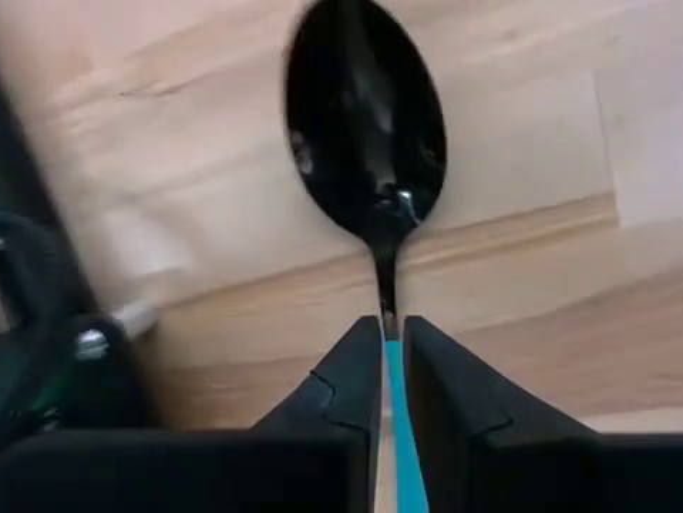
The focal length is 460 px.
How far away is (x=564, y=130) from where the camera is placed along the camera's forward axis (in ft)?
0.396

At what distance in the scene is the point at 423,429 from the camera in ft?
0.292

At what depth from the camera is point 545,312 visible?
0.442 ft

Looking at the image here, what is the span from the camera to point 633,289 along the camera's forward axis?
0.127m

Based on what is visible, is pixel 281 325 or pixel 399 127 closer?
pixel 399 127

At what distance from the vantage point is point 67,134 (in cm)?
15.9

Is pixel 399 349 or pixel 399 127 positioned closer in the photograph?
pixel 399 127

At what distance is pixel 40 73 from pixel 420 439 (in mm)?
164

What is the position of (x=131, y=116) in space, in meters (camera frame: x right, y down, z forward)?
(-0.068, -0.045, 0.151)

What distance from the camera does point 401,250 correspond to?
0.462ft

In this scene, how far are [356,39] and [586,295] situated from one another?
97mm

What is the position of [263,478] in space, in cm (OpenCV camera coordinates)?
(-0.6, 1.7, 3.5)

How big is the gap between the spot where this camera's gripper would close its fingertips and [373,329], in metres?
0.012

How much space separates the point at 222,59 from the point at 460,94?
7.1cm

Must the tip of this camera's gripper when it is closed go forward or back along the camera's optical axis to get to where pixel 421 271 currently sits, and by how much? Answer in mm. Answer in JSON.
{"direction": "forward", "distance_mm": 32}

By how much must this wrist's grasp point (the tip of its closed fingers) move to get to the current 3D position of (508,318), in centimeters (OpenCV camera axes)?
(3.7, -0.1, 2.9)

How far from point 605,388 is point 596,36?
0.099 metres

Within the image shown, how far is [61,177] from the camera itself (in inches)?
6.46

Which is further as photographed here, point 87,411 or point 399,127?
point 87,411

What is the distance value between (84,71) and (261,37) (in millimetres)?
62

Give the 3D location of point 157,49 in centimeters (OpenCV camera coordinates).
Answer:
(-5.6, -6.3, 14.2)

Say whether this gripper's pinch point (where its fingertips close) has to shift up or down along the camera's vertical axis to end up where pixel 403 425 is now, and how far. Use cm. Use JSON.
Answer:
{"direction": "down", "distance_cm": 3.7}

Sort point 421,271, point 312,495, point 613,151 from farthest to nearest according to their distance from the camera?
point 421,271 → point 613,151 → point 312,495

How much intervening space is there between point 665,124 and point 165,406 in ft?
0.622

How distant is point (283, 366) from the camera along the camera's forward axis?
163 mm

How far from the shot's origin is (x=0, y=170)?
160 millimetres

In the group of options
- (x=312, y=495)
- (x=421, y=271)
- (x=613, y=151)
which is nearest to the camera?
(x=312, y=495)
